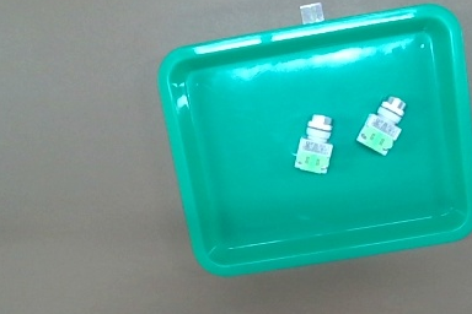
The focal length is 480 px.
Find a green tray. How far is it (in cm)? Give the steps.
Location: (242, 97)
Opposite edges: (175, 166), (470, 117)
Apparent size = √((470 − 175)² + (166 − 117)²) = 299 px
True size ≈ 33.0 cm
Depth = focal length × true size ÷ apparent size = 480 × 33.0 ÷ 299 = 53.0 cm
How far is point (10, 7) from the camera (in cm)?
53.5
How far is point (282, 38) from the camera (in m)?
0.514
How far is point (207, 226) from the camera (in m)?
0.559
